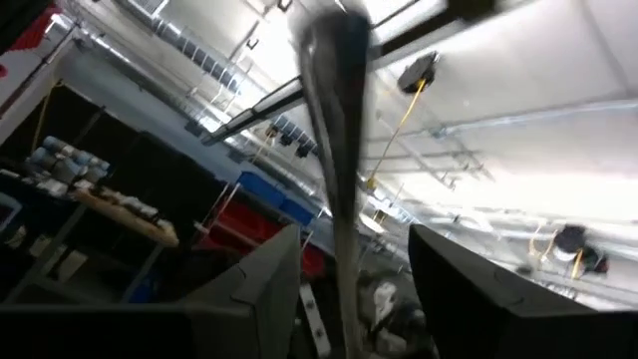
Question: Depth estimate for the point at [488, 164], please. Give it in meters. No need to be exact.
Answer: around 3.37 meters

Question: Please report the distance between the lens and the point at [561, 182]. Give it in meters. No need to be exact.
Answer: around 3.05 meters

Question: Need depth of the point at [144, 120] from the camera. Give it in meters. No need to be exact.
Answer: around 4.27 meters

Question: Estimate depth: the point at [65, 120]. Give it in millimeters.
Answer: around 3630 millimeters

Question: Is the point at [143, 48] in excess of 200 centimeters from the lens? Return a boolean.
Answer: true

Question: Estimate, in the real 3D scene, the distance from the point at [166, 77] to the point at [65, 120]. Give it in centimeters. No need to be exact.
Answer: around 131 centimeters

